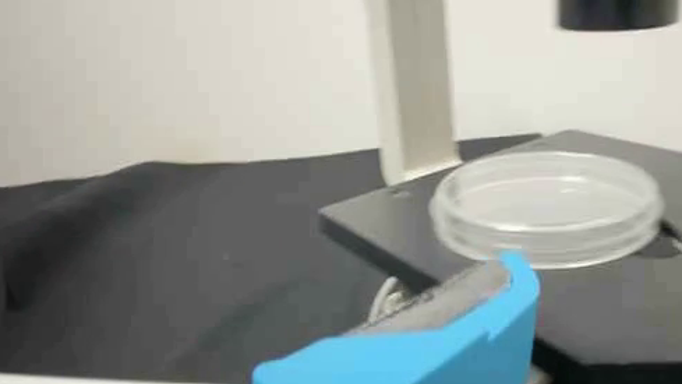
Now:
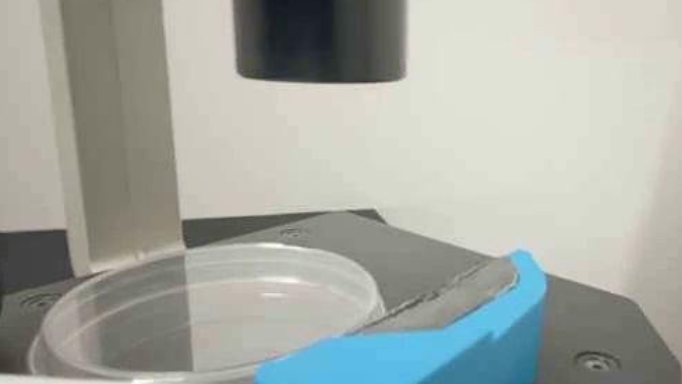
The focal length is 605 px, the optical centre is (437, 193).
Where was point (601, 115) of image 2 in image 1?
out of view
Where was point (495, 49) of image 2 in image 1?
out of view
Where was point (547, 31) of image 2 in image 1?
out of view
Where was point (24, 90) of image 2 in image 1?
[253, 72]
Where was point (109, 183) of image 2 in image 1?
[415, 116]
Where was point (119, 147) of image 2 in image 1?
[422, 90]
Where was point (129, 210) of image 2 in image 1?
[425, 137]
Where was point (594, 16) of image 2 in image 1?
out of view
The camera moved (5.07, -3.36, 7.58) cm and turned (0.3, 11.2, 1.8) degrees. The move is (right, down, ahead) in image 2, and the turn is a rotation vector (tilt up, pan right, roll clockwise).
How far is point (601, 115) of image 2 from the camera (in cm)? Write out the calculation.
Match in image 1: out of view, so can't triangulate
Estimated depth ≈ 36.4 cm
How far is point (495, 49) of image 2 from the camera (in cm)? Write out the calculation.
Match in image 1: out of view, so can't triangulate
Estimated depth ≈ 40.4 cm
